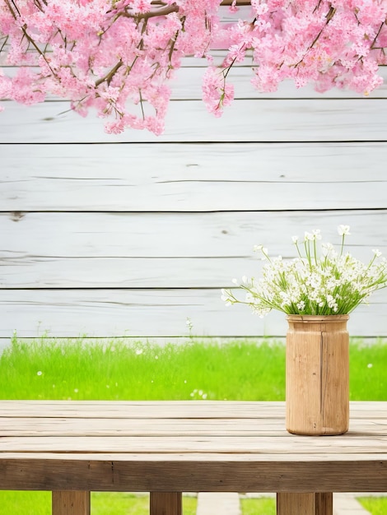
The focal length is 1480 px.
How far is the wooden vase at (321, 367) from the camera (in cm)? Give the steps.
Edge pixels: (317, 315), (317, 435)
Physical span ≈ 20.9 cm
Span in the image = 435 - 315 = 120 px
Distance = focal length × physical span / span in the image = 1480 × 20.9 / 120 = 257.8 cm
